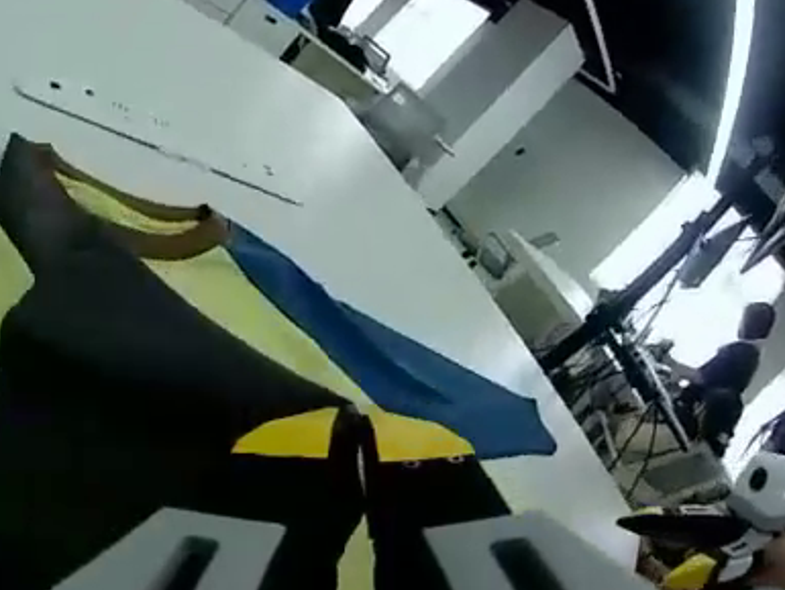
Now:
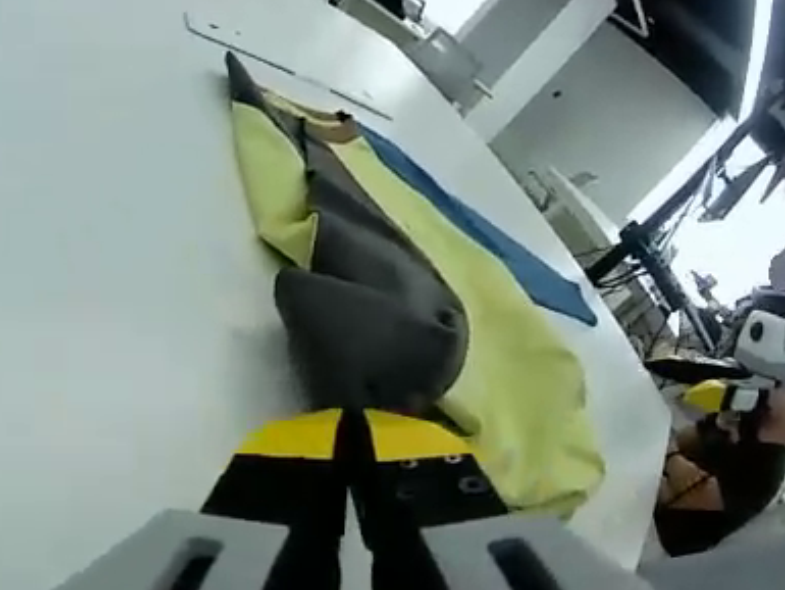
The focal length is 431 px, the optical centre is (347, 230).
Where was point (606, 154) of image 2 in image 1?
[570, 213]
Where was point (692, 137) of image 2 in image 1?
[658, 195]
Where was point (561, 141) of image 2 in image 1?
[524, 201]
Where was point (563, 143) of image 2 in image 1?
[526, 203]
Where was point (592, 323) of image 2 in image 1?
[550, 452]
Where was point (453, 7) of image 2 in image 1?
[417, 61]
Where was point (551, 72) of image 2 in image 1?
[515, 129]
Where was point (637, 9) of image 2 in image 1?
[605, 65]
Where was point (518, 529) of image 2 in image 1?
on the gripper
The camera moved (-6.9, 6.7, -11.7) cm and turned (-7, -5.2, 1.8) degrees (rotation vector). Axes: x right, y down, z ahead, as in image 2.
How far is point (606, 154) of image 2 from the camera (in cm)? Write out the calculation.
Match in image 1: (570, 213)
Lens distortion: too large to triangulate
Estimated depth ≈ 418.5 cm
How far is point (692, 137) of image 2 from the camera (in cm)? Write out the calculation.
Match in image 1: (658, 195)
Lens distortion: too large to triangulate
Estimated depth ≈ 352.9 cm
